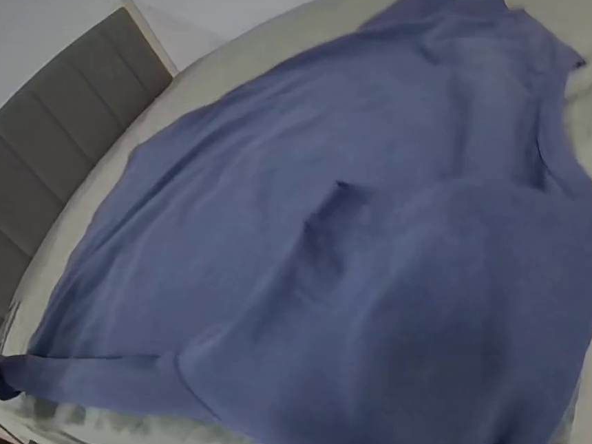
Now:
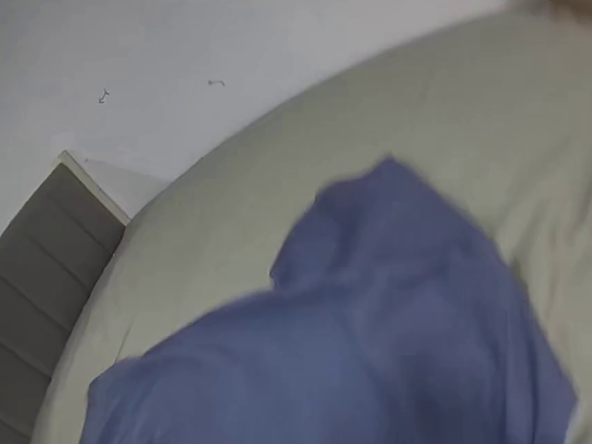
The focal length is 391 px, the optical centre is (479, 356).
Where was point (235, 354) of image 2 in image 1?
[278, 130]
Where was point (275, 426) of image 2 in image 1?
[303, 179]
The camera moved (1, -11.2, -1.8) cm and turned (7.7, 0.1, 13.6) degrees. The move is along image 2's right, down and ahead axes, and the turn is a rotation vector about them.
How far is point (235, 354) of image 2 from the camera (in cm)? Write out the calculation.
Same point in image 1: (278, 130)
Lens distortion: too large to triangulate
Estimated depth ~ 32.0 cm
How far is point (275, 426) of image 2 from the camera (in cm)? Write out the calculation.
Same point in image 1: (303, 179)
Lens distortion: too large to triangulate
Estimated depth ~ 27.0 cm
